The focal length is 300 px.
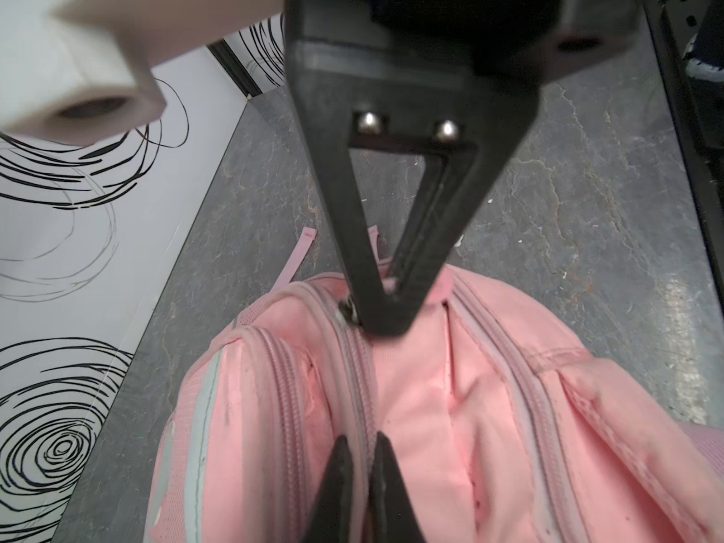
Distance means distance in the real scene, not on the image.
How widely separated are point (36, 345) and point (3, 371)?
0.136 ft

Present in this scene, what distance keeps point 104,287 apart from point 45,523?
0.331 m

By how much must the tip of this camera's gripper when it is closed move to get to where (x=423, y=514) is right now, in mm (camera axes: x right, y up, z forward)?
(21, -25, 8)

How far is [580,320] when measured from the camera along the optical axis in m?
0.252

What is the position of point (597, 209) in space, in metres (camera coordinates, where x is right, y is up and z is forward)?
(0.219, 0.054, 0.282)

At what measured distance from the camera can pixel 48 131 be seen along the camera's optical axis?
7.4 centimetres

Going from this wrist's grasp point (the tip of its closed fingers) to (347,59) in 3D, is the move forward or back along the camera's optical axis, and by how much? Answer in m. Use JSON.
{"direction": "back", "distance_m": 0.027}

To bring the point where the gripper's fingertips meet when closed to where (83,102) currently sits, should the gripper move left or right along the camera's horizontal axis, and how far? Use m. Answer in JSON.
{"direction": "left", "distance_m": 0.062}

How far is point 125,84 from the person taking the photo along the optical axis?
70 mm

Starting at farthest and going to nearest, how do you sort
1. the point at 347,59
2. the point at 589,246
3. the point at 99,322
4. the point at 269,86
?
the point at 269,86 → the point at 99,322 → the point at 589,246 → the point at 347,59

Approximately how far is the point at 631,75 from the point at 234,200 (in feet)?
1.916

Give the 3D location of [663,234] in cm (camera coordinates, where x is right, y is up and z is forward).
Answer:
(25.0, 2.8, 25.2)

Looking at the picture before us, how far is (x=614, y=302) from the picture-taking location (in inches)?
9.73

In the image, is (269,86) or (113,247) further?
(269,86)

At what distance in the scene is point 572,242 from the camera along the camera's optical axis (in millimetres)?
280

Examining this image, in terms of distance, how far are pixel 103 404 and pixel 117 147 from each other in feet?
1.350

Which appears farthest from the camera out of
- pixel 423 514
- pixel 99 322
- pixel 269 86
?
pixel 269 86

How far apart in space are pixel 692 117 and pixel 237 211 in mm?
591

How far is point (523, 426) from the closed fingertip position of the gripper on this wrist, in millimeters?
67

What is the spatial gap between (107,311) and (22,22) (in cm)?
59.5

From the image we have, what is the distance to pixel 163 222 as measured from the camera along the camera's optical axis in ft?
1.957

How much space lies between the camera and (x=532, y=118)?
0.079 m

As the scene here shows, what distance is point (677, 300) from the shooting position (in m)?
0.230

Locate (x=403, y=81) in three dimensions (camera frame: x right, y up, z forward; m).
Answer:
(0.009, 0.040, 0.070)

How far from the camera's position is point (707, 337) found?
21.4 cm

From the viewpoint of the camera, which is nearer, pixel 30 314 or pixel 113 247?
pixel 30 314

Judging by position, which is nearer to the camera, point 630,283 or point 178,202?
point 630,283
